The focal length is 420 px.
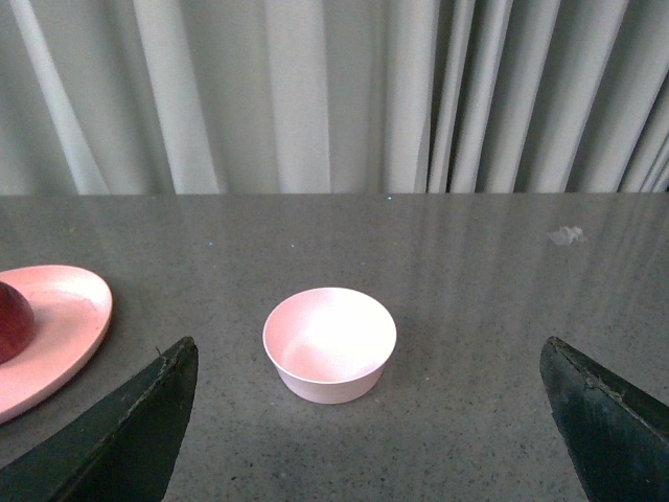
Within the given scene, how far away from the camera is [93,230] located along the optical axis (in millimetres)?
628

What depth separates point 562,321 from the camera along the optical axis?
0.46 metres

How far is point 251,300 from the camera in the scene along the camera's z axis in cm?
48.7

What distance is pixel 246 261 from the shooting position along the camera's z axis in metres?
0.56

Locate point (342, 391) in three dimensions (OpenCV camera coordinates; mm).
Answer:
(6, 115, 353)

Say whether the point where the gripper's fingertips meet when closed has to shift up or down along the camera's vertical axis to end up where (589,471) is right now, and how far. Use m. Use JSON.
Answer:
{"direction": "down", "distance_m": 0.021}

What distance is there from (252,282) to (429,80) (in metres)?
0.38

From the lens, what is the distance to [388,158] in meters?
0.70

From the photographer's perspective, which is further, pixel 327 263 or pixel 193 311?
pixel 327 263

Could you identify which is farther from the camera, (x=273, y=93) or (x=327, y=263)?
(x=273, y=93)

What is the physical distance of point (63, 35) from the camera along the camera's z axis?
23.10 inches

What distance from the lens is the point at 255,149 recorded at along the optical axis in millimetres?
718

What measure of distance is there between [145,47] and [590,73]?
2.109 ft

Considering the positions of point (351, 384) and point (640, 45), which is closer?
point (351, 384)

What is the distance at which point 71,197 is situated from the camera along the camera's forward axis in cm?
73.6

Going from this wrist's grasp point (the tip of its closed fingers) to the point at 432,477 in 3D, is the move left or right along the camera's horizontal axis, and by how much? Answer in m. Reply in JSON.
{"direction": "right", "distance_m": 0.065}

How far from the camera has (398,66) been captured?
0.60 meters

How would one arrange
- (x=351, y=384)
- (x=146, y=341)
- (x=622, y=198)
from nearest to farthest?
(x=351, y=384) < (x=146, y=341) < (x=622, y=198)

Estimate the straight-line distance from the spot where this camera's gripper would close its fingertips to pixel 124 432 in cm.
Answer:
5.4

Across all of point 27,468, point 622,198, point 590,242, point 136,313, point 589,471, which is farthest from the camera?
point 622,198

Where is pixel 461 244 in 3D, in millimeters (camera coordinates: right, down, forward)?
(180, -17, 592)

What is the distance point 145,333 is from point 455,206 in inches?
19.81

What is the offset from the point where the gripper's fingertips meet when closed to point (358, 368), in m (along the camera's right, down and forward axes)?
(0.014, 0.086, 0.299)

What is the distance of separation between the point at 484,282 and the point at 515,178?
28.7cm

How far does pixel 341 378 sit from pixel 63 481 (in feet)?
1.13

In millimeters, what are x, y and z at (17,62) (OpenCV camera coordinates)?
(-484, -295, 630)

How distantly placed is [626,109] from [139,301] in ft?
2.43
